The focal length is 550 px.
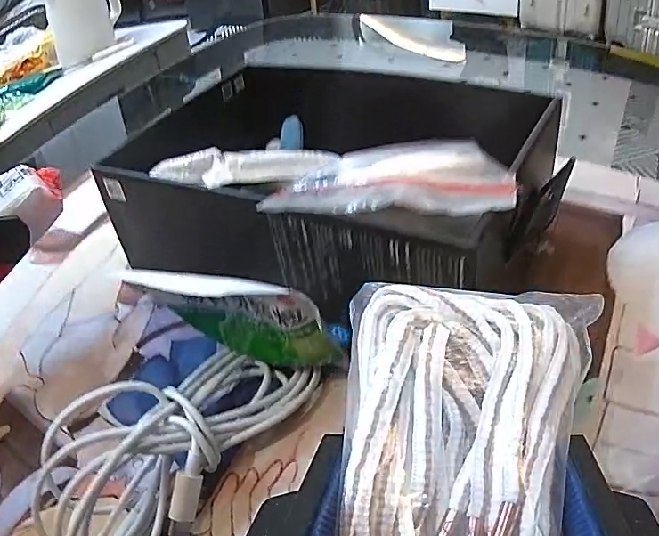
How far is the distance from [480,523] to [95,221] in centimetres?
31.9

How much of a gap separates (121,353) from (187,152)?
10.4 cm

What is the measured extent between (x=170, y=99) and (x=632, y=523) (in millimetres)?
533

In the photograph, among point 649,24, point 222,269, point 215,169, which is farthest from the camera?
point 649,24

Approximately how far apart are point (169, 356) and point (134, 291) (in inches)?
2.25

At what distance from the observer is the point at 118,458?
0.517ft

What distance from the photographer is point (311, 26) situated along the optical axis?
0.67 m

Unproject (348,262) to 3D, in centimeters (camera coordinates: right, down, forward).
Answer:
(0.6, -0.2, 17.8)

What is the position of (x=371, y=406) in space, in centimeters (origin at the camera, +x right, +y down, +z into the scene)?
(0.9, 3.0, 11.8)

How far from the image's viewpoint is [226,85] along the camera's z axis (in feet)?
0.95

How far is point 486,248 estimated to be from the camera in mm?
156

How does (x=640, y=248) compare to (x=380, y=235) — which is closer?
(x=380, y=235)

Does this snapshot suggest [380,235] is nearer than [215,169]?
Yes

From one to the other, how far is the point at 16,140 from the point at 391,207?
93.8cm

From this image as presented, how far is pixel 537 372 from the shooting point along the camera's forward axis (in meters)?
0.11

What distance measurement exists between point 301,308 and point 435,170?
6.0 cm

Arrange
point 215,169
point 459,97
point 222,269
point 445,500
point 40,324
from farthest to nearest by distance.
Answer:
1. point 40,324
2. point 459,97
3. point 222,269
4. point 215,169
5. point 445,500

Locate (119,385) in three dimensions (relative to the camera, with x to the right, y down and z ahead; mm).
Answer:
(-94, 48, 225)

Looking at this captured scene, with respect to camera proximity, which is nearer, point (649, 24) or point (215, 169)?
point (215, 169)

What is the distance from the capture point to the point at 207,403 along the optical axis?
21.1 centimetres

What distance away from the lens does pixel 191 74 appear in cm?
58.1

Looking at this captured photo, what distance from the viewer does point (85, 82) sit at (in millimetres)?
963

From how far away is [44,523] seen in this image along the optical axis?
170 mm
